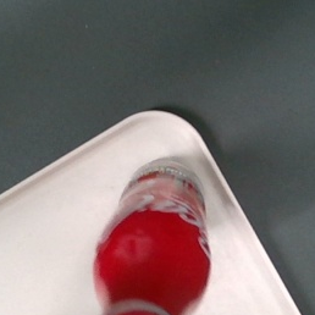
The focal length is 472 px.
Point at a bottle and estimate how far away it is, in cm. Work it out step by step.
Location: (153, 256)
Opposite edges: (97, 289), (201, 296)
Size in the image = √((201 − 97)² + (296 − 289)²) = 104 px
True size ≈ 4.0 cm
Distance from the camera = focal length × true size ÷ size in the image = 472 × 4.0 ÷ 104 = 18.2 cm
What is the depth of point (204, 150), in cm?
29.0
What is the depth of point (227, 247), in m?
0.30
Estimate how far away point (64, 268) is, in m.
0.31
